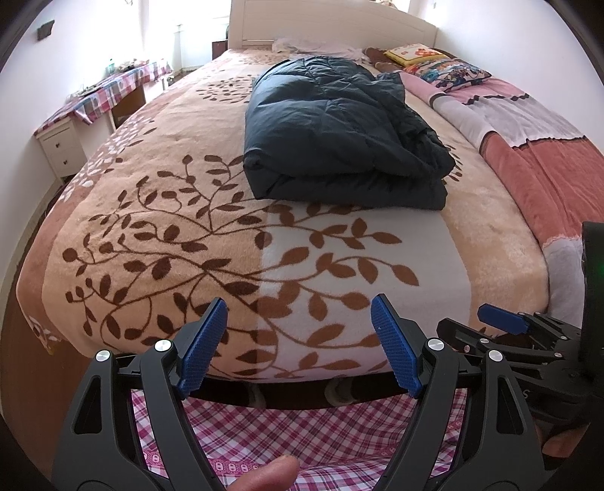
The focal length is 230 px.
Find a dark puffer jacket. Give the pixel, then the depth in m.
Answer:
[339, 135], 0.201 m

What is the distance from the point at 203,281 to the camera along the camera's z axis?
20.5 cm

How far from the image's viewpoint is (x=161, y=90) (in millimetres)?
1485

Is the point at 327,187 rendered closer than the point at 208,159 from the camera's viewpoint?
Yes

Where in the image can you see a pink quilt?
[528,124]

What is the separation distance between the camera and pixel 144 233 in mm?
229

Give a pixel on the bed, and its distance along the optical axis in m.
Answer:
(157, 234), 0.230 m

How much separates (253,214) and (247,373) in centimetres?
17.2

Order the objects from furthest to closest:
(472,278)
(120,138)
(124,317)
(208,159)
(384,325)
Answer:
(120,138) > (208,159) > (472,278) > (124,317) > (384,325)

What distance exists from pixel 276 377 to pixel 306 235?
151 millimetres

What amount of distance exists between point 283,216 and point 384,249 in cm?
12.0

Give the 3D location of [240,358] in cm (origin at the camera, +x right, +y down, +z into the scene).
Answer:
(-5.3, 10.5, 18.8)

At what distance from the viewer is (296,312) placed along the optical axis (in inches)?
7.88

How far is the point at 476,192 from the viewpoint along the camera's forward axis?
0.350 m

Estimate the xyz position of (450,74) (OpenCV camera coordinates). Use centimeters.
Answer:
(72.4, -80.2, 67.6)

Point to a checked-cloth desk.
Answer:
(113, 86)

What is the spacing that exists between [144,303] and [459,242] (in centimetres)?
38.7

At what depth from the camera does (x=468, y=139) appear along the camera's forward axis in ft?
1.708

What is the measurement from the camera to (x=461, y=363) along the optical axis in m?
0.064

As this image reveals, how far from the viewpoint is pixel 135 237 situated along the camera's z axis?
8.82 inches

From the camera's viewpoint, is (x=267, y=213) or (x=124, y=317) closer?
(x=124, y=317)
